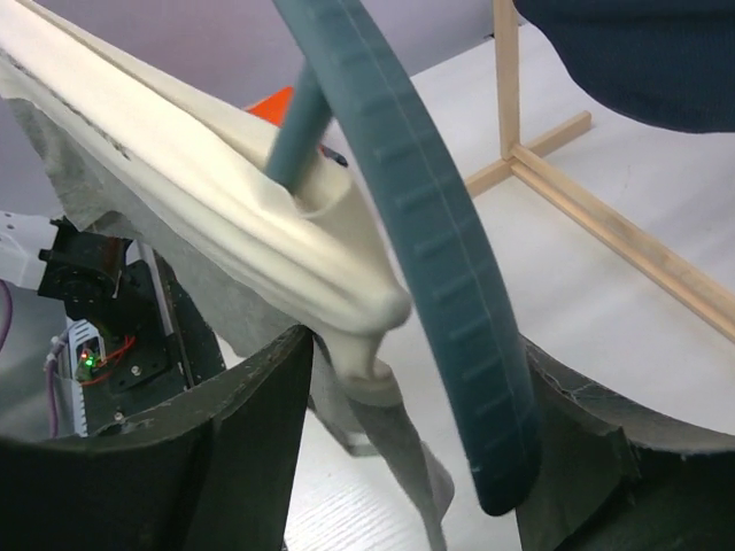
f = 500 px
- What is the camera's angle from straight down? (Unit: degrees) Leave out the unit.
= 40
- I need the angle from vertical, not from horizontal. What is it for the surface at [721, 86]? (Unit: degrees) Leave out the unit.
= 7
